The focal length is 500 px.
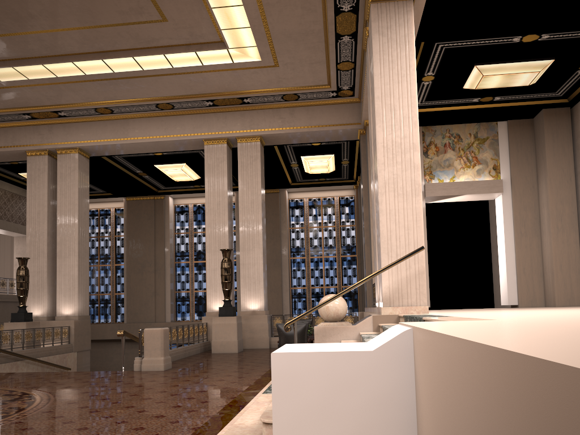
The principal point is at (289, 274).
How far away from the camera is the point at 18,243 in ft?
68.3

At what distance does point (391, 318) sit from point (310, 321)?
5763 mm

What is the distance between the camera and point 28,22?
35.4 ft

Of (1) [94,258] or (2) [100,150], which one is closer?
(2) [100,150]

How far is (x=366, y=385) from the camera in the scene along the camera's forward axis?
3.22 m

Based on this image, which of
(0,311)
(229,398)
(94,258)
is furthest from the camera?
(94,258)

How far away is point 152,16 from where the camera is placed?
10691 mm

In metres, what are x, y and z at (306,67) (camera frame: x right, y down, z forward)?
(0.42, -5.34, 12.87)

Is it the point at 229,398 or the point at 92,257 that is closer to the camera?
the point at 229,398

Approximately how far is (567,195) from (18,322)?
50.6 ft

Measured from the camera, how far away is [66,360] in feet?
47.8

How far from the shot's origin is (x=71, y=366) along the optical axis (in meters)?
14.8

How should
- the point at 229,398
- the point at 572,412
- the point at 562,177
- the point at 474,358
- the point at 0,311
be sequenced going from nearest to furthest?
the point at 572,412 → the point at 474,358 → the point at 229,398 → the point at 562,177 → the point at 0,311

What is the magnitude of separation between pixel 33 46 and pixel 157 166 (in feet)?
21.8

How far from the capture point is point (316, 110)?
1479 cm

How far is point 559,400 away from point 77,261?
635 inches

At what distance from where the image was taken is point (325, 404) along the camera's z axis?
324 cm

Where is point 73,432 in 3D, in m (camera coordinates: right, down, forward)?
(-2.03, 1.48, 4.69)

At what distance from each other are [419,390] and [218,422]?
8.33 feet

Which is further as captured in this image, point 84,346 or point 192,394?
point 84,346

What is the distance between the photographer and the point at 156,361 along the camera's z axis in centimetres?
953

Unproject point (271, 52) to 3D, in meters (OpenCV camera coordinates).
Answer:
(-0.46, -5.38, 12.07)

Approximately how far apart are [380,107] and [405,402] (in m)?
6.25
